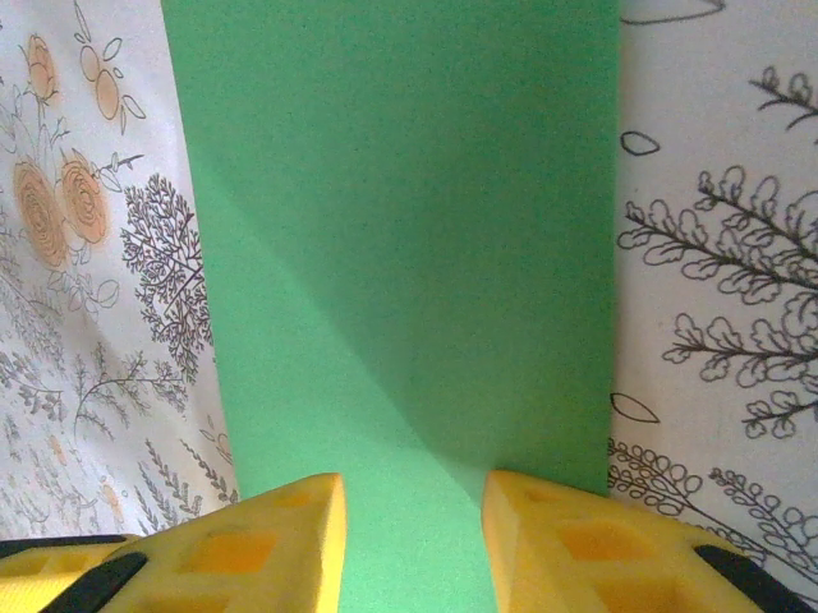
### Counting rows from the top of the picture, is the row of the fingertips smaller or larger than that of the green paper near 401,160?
Larger.

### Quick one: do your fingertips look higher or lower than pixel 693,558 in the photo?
Higher.

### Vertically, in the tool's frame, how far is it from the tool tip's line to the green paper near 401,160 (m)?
Up by 0.059 m.

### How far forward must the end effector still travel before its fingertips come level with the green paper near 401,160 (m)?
Around 0.016 m.

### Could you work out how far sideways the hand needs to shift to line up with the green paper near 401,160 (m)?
Left by 0.003 m.

